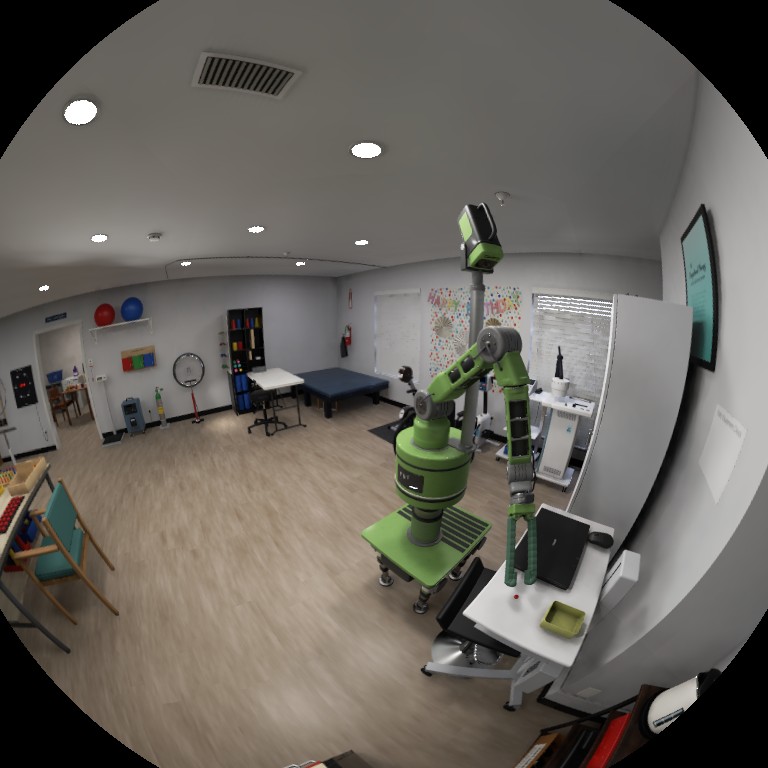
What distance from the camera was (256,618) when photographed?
1.048m

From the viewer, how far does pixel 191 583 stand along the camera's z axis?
1.151m

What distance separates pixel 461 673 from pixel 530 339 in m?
3.228

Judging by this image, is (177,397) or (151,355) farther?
(177,397)

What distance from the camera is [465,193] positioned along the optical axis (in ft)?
4.566

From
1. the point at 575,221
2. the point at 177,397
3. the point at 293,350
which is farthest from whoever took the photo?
the point at 293,350

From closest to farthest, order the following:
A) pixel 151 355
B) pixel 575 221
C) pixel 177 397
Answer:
pixel 575 221, pixel 151 355, pixel 177 397

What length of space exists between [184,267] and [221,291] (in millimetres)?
1209

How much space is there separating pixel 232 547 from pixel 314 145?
8.639 feet

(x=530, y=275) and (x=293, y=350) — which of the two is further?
(x=293, y=350)

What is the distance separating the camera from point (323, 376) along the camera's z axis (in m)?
5.044

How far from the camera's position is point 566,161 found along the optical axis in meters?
0.756

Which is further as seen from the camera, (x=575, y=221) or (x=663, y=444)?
(x=575, y=221)

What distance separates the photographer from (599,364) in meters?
2.283

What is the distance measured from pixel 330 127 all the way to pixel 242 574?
8.544ft

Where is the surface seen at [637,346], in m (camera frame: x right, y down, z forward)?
(0.987, -0.146, 0.705)

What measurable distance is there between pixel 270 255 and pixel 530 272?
3278 millimetres

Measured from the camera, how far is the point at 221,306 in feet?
13.219

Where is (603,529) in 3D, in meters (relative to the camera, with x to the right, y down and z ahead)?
(0.843, 0.559, 0.675)

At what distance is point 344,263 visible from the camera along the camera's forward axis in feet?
13.187

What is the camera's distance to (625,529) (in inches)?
29.86

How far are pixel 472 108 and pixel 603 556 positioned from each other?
167.3 centimetres

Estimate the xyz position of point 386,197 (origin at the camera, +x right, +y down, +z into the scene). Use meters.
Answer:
(0.017, -1.289, 1.545)
